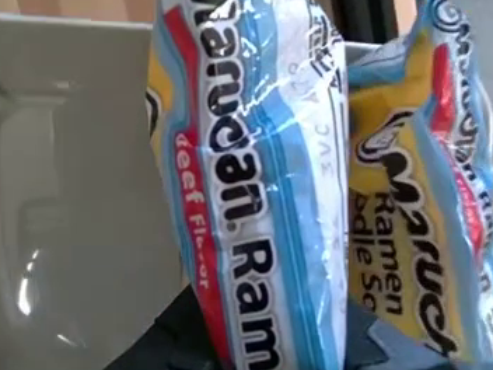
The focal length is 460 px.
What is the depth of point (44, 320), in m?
0.198
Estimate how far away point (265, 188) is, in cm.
6.4
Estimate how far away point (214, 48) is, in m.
0.066
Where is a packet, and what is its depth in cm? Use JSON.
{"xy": [248, 112], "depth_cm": 6.6}
